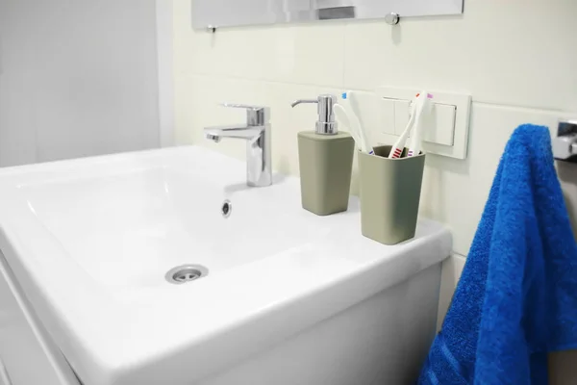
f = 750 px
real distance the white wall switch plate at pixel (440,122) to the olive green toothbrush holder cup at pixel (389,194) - 13 centimetres
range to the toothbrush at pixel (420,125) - 96 centimetres
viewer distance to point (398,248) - 94 centimetres
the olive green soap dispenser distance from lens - 103 centimetres
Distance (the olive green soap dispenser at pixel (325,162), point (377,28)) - 20 centimetres
